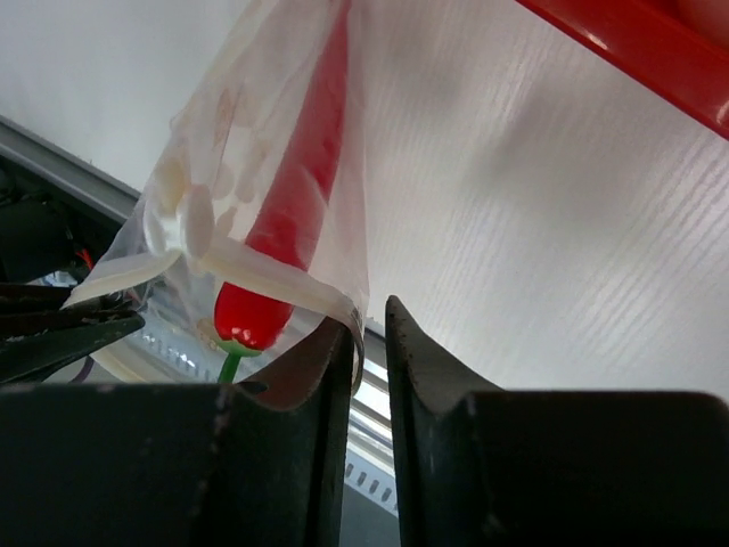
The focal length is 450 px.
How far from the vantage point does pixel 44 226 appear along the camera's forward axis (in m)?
0.359

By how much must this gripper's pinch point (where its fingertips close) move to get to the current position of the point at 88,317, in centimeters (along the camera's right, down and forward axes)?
(-8.4, 0.1, -1.2)

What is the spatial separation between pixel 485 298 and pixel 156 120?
241mm

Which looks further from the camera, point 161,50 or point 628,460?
point 161,50

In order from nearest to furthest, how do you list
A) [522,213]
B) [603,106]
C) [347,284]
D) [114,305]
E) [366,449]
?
[114,305]
[603,106]
[522,213]
[347,284]
[366,449]

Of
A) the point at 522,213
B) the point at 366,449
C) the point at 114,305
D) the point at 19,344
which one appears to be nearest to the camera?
the point at 19,344

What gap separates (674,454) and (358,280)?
0.241 meters

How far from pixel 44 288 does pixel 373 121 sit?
0.163 meters

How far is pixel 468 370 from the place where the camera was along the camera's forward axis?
89 millimetres

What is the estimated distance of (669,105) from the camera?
17.5 cm

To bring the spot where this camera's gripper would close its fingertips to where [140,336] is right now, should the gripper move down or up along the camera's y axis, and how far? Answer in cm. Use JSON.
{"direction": "down", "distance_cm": 5.4}

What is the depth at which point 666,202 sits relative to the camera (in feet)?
0.617

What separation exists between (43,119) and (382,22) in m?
0.292

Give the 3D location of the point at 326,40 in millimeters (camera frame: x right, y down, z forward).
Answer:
(-16, -108, 218)

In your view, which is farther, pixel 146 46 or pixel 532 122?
pixel 146 46

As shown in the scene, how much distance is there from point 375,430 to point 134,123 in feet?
0.901

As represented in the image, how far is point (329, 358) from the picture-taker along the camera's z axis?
94 millimetres

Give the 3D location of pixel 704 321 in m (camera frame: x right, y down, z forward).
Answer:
(0.162, 0.030, 0.199)

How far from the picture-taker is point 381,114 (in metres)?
0.228

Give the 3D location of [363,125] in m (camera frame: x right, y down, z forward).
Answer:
(0.002, -0.071, 0.233)

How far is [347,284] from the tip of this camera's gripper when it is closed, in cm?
11.7

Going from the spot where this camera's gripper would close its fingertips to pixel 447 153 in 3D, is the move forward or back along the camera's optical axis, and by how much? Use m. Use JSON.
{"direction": "forward", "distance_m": 0.072}

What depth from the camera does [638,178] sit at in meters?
0.190

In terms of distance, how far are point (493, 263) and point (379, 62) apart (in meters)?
0.118

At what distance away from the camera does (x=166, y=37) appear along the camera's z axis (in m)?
0.267

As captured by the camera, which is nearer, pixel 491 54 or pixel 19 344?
pixel 19 344

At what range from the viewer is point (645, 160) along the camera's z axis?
0.186 metres
